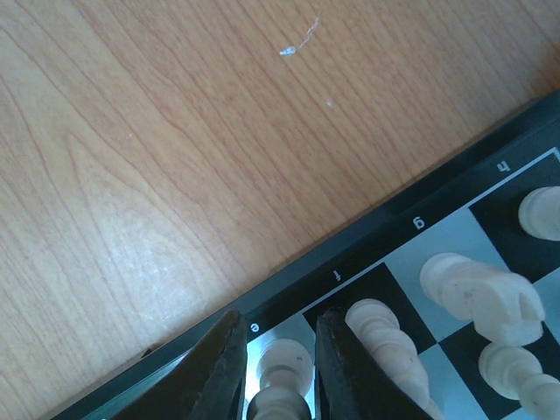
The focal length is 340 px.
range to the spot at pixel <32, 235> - 0.136 meters
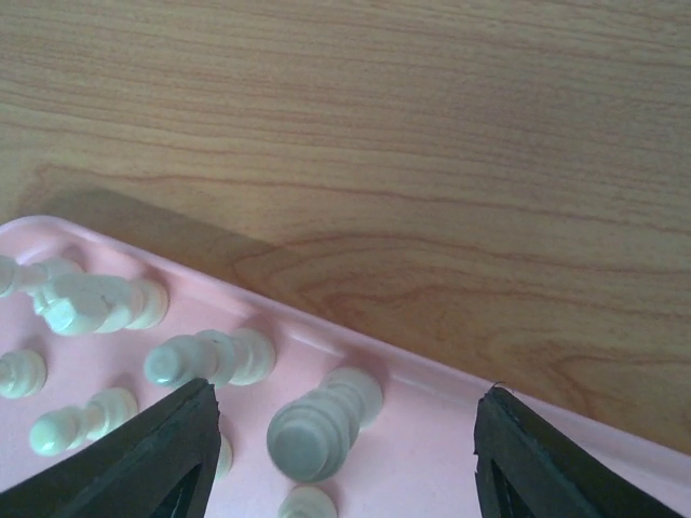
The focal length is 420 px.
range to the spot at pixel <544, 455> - 0.062 meters
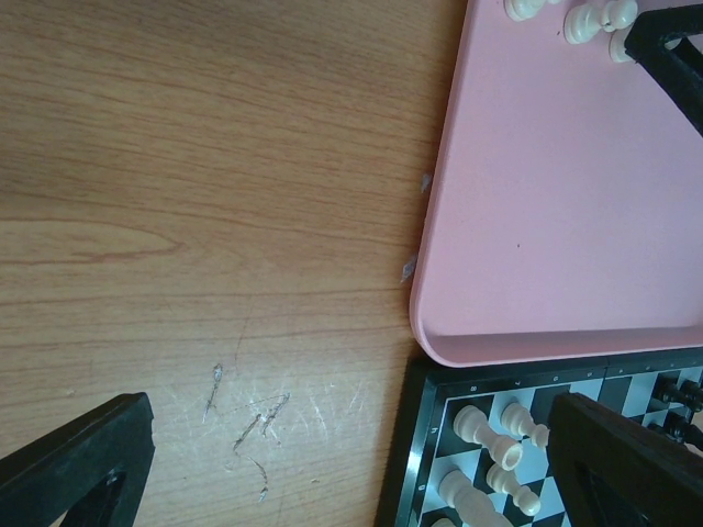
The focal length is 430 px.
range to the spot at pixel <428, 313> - 0.204 meters
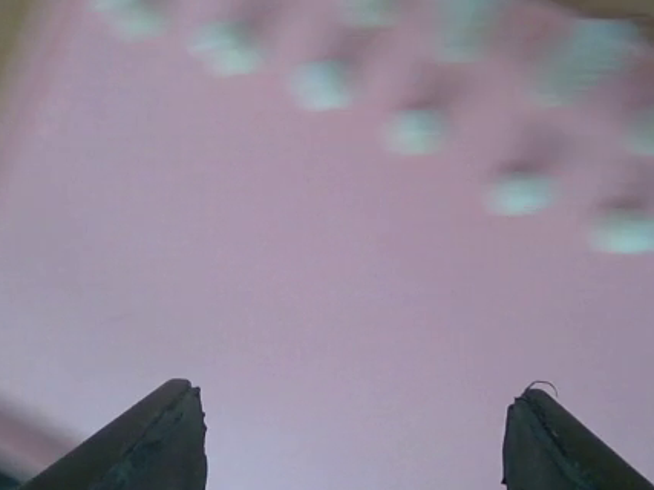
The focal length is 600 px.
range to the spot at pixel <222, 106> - 0.217 meters
